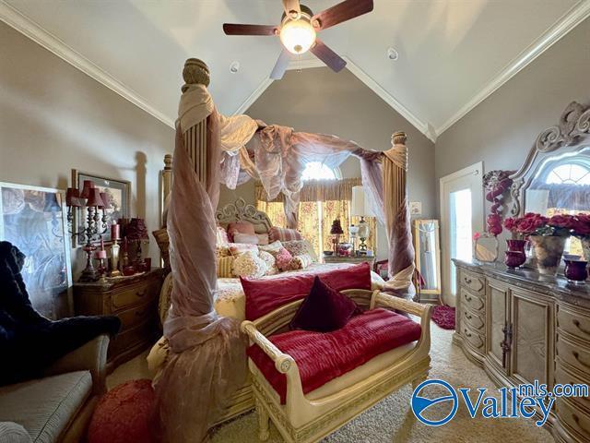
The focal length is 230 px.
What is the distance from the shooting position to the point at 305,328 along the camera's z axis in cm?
172

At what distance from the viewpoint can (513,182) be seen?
2.47 m

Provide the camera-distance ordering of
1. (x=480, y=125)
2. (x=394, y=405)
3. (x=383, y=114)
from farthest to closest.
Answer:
(x=383, y=114) → (x=480, y=125) → (x=394, y=405)

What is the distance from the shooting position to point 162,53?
2.87 meters

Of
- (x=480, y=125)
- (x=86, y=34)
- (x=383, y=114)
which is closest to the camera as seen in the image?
(x=86, y=34)

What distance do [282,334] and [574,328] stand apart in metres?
1.77

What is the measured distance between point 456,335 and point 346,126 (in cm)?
379

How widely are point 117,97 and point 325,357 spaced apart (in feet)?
12.0

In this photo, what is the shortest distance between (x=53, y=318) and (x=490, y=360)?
12.9ft

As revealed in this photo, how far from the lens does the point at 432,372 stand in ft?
7.39

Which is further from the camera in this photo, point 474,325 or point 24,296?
point 474,325

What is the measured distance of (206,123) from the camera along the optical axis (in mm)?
1676

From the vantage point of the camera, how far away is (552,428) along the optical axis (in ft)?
4.98

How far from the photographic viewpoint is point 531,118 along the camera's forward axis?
2324 millimetres

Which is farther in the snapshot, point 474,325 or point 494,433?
point 474,325

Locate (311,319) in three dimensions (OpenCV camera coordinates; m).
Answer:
(0.12, 0.74, 1.74)

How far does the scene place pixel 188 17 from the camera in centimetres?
271

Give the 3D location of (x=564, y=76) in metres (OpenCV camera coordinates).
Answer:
(2.34, -1.26, 2.01)

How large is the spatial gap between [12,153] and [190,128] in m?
1.62

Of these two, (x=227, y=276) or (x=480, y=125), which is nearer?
(x=227, y=276)

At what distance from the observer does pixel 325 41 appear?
12.9 feet

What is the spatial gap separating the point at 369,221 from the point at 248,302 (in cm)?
328

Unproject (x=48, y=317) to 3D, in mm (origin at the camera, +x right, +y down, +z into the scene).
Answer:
(-2137, 827, 2004)
